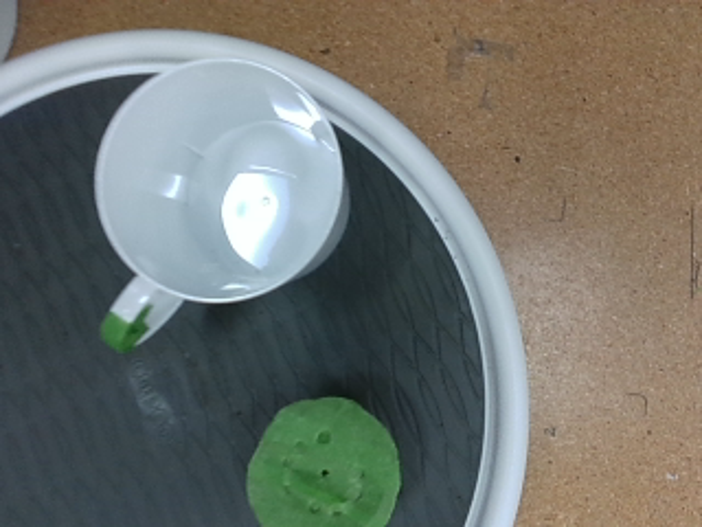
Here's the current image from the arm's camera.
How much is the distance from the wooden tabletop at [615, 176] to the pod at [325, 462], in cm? 31cm
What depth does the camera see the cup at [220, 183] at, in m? 0.27m
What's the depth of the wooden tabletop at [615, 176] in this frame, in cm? 45cm
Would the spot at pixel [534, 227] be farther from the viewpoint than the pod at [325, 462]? yes
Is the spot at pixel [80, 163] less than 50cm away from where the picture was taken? yes
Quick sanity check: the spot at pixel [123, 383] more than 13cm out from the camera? yes
